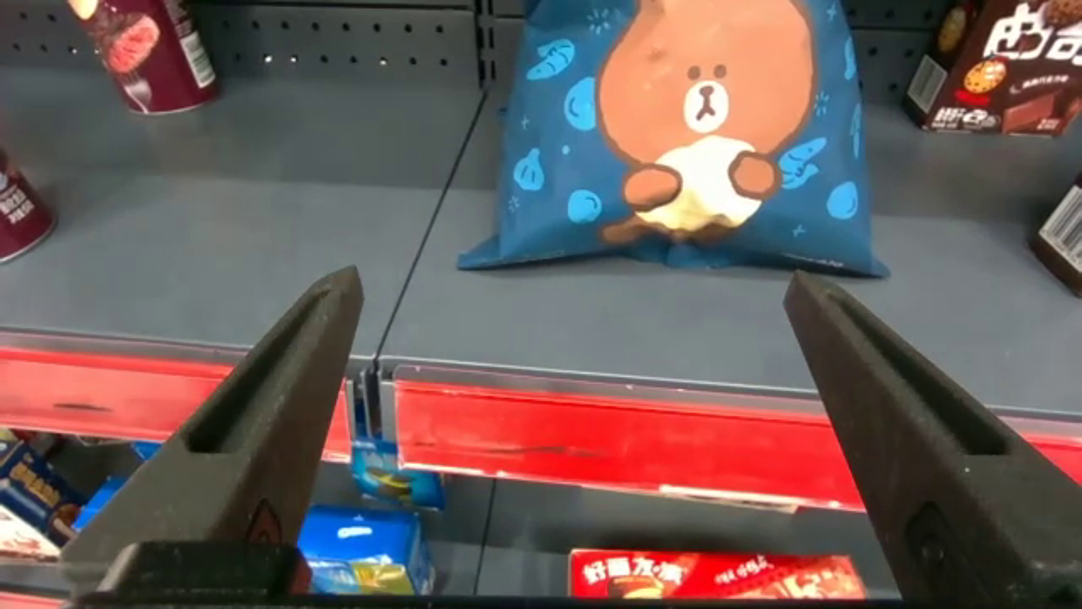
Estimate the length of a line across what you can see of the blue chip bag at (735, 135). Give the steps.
True span ~ 15.5 cm
Edges: (505, 132), (861, 138)
Span in the image = sqrt((861 - 505)**2 + (138 - 132)**2) = 356 px
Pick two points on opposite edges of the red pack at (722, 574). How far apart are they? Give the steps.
True span ~ 23.6 cm
Edges: (570, 574), (856, 574)
Span in the image = 856 - 570 = 286 px
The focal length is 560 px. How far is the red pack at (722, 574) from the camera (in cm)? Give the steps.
Depth = focal length * true span / span in the image = 560 * 23.6 / 286 = 46.2 cm
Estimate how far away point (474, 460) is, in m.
0.237
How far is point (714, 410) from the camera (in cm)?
22.3
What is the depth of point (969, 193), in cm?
32.4
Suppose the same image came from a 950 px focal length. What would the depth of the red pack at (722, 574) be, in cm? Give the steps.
Depth = focal length * true span / span in the image = 950 * 23.6 / 286 = 78.4 cm
